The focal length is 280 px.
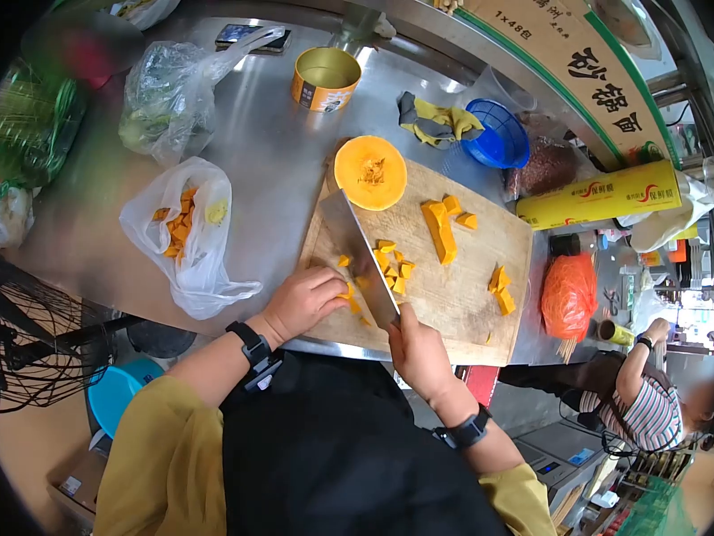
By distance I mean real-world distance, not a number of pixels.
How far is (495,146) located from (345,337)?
0.539 metres

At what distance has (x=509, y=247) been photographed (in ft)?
1.749

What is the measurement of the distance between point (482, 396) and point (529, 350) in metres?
0.747

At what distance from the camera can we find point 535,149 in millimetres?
508

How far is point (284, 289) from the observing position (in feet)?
1.153

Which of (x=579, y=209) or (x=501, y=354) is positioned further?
(x=501, y=354)

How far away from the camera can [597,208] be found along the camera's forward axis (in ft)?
1.218

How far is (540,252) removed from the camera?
61.9 centimetres

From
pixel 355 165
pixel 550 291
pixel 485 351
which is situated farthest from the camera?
pixel 550 291

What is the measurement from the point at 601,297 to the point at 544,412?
6.107 feet

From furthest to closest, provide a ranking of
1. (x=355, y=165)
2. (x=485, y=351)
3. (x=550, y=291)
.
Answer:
(x=550, y=291) > (x=485, y=351) > (x=355, y=165)

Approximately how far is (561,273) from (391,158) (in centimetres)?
53.3

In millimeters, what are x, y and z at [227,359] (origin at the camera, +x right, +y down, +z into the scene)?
(-150, 103, 279)

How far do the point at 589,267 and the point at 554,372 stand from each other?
509 millimetres

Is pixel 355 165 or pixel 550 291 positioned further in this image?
pixel 550 291

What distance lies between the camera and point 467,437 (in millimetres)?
268

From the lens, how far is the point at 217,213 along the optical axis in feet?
1.072

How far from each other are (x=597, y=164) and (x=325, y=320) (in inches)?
31.01

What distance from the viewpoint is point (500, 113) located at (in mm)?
541

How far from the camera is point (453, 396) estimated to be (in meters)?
0.288

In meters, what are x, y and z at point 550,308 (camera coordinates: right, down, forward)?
(0.494, 0.101, 0.573)

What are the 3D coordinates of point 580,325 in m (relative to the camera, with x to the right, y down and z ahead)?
(0.591, 0.149, 0.538)
